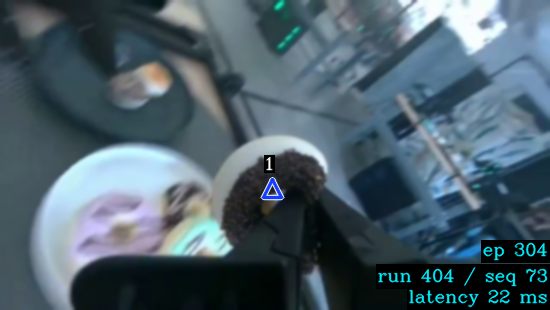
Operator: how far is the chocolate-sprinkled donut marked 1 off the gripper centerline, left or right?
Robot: 1.2 cm to the left.
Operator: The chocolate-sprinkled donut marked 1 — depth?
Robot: 10.3 cm.
